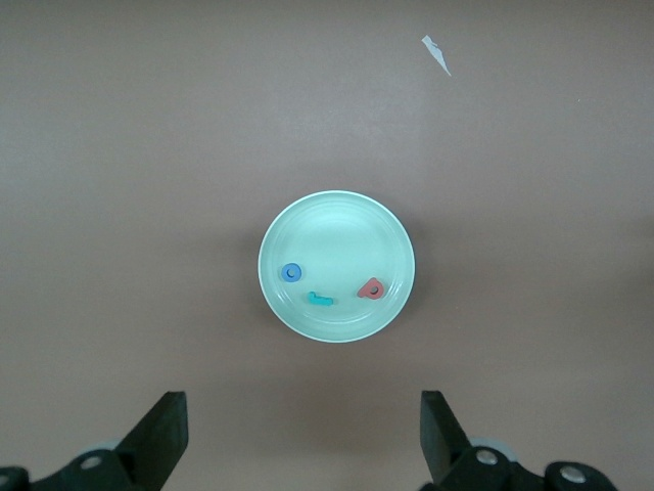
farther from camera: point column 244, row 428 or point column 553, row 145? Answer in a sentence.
Point column 244, row 428 is further.
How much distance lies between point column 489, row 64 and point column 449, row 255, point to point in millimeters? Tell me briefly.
roughly 237 mm
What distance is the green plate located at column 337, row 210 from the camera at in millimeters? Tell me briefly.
504 mm or so.
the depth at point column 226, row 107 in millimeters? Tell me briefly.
Approximately 490 mm.
